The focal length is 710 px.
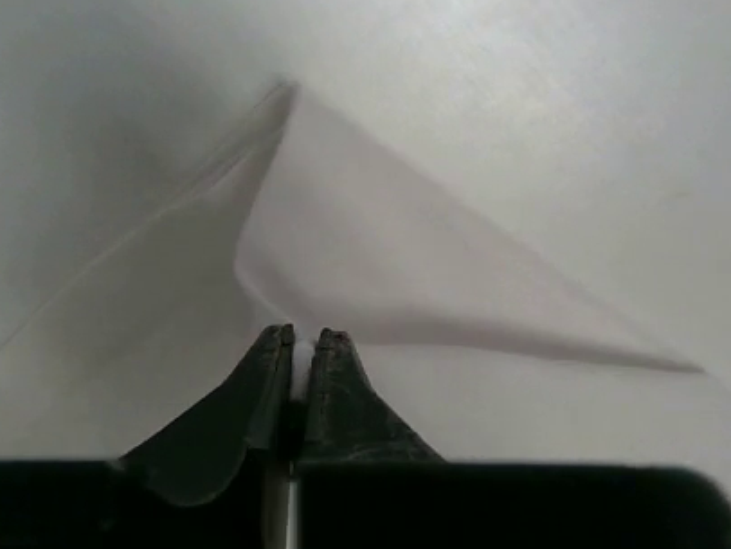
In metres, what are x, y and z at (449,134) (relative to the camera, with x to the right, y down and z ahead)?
(0.025, -0.043, 0.215)

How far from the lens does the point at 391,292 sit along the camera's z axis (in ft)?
0.756

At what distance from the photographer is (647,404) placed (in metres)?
0.257

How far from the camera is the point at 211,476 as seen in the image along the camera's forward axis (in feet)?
0.242

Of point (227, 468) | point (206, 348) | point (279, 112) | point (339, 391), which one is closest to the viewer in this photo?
point (227, 468)

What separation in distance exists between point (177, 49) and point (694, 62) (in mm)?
154

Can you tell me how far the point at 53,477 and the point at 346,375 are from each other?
0.081 metres

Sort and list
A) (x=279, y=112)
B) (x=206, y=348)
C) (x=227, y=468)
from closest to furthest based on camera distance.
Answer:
(x=227, y=468), (x=279, y=112), (x=206, y=348)

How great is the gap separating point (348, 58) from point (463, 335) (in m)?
0.098

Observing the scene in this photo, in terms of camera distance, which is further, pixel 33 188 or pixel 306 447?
pixel 33 188

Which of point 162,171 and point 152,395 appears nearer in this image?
point 162,171

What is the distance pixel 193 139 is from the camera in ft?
0.682

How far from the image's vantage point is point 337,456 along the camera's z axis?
8.1 cm

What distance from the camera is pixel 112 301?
0.223 m

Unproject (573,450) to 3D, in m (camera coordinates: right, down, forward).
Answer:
(0.076, 0.064, 0.262)

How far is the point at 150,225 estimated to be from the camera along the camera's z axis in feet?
0.707

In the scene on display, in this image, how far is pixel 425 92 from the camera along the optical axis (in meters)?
0.210

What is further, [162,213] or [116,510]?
[162,213]

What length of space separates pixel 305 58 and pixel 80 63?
64mm

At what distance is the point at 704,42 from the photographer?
21.4 centimetres

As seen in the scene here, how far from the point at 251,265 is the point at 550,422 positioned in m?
0.121

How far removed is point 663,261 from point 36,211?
0.201m

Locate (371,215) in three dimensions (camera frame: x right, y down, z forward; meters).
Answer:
(0.002, -0.019, 0.221)
